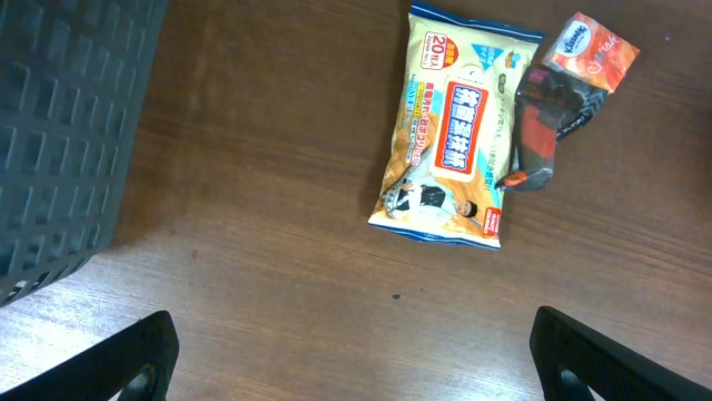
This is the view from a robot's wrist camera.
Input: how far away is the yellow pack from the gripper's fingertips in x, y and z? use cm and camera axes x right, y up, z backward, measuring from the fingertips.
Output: (8.0, 2.9, -25.5)
